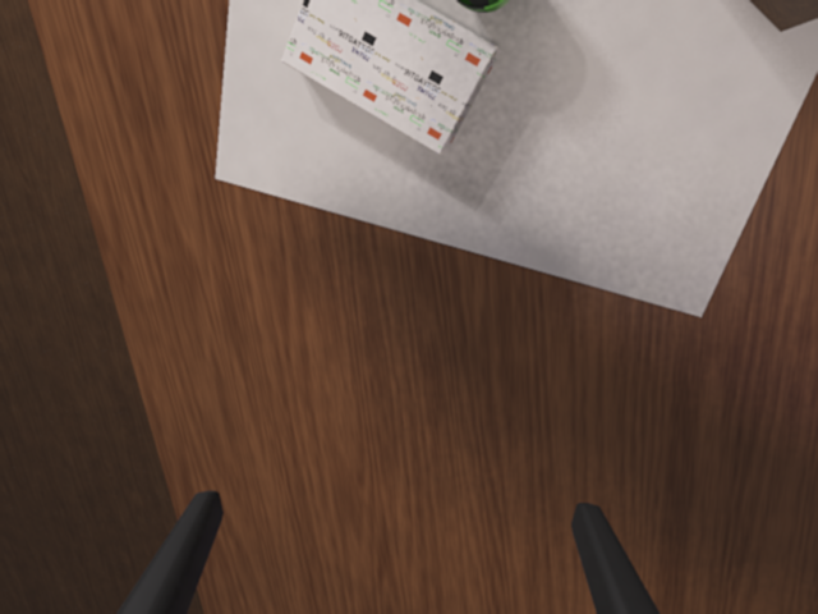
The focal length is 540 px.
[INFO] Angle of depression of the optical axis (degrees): 66°
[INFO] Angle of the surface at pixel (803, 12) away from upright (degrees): 0°
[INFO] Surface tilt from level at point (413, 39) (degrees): 0°
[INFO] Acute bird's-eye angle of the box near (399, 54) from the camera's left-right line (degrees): 28°
